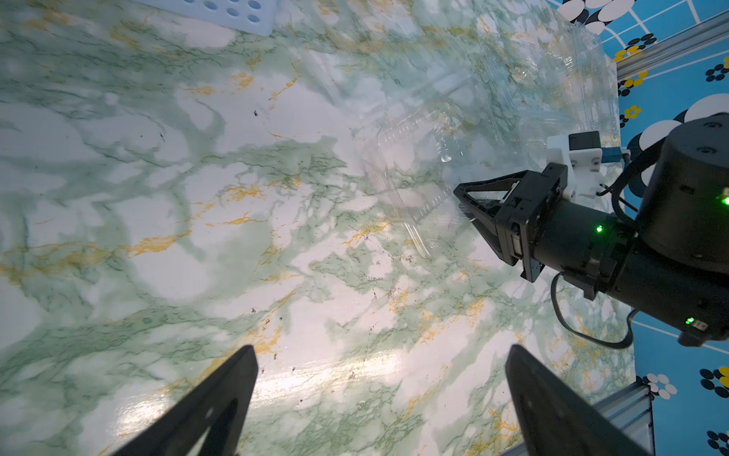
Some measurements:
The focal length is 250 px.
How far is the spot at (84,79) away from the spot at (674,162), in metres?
Around 0.36 m
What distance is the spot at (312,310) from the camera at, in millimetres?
Around 239 mm
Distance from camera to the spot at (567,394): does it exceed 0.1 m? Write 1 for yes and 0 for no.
0
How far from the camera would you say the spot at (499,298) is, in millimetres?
Around 365 mm
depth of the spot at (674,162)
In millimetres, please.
Around 131 mm
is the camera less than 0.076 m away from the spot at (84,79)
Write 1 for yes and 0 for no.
0
